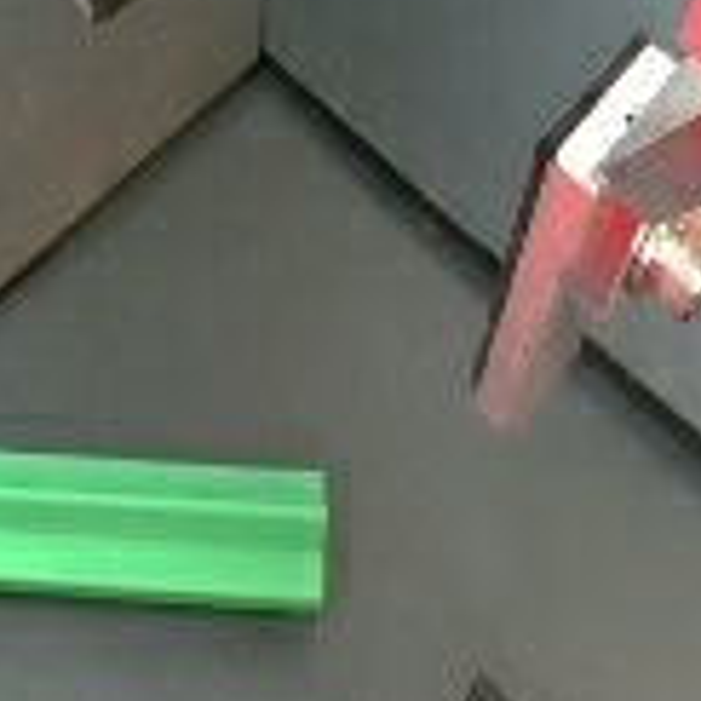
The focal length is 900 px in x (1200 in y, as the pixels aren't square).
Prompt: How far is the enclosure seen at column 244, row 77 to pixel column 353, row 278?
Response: 10 centimetres

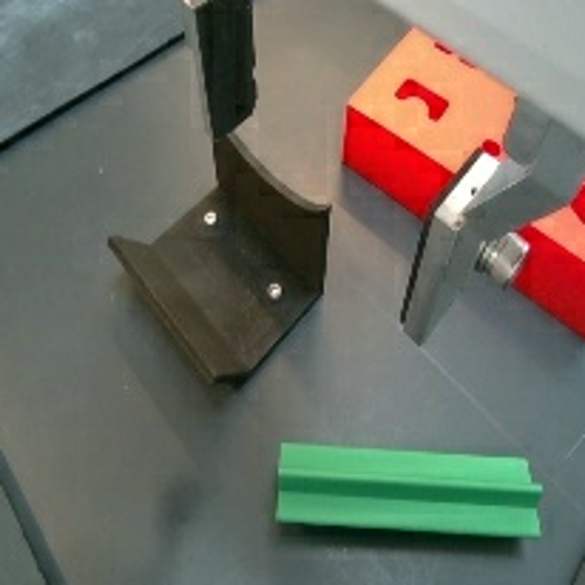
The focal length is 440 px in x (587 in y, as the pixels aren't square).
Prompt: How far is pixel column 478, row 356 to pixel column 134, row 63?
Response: 39 centimetres

